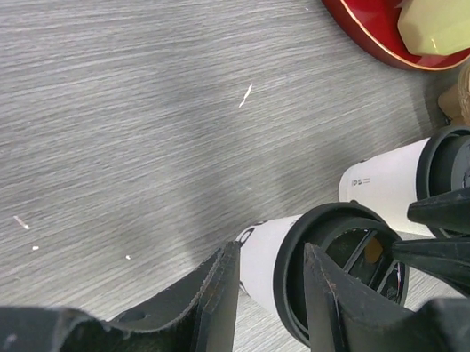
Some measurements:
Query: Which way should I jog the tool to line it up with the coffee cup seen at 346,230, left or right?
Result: right
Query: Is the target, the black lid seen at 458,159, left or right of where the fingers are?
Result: right
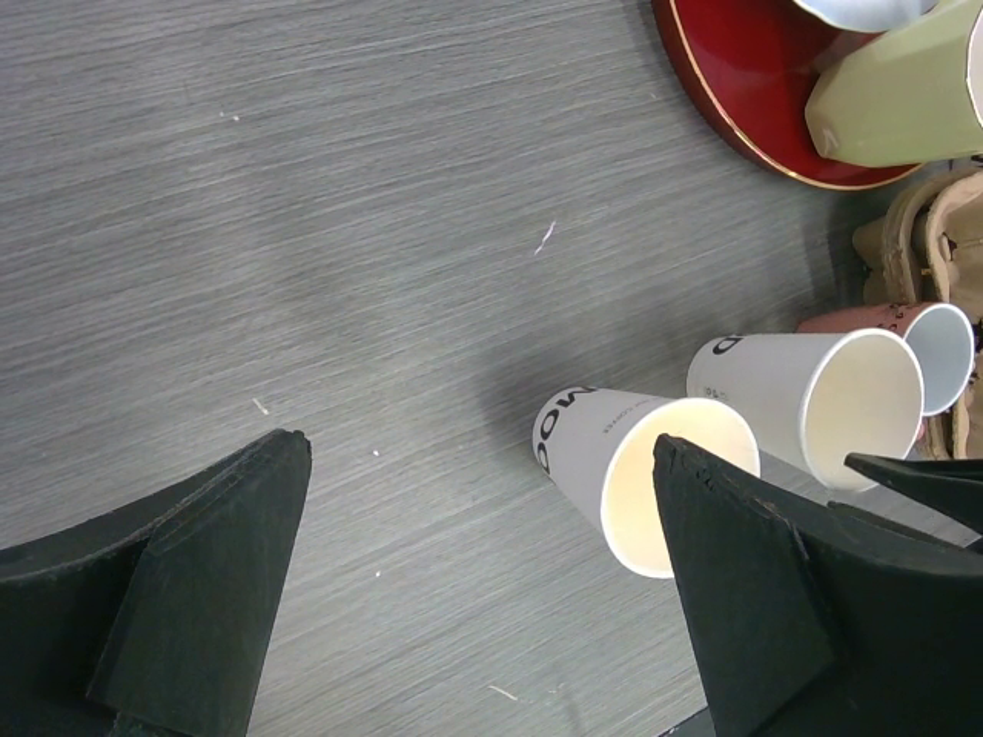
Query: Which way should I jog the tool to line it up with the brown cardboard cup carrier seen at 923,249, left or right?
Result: right
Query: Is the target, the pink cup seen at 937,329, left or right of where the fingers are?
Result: right
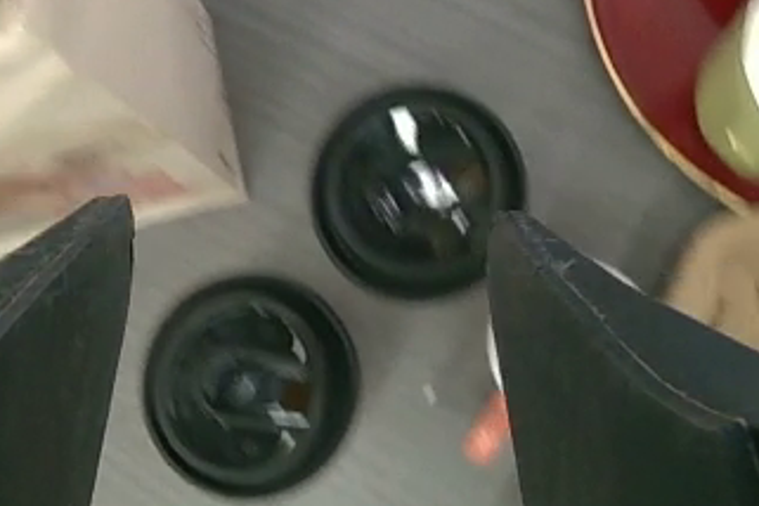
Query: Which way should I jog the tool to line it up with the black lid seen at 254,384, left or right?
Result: left
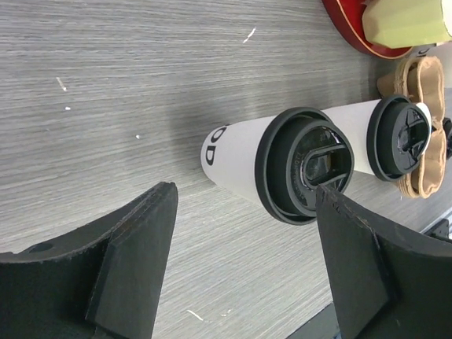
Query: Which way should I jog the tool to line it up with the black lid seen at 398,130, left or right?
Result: right
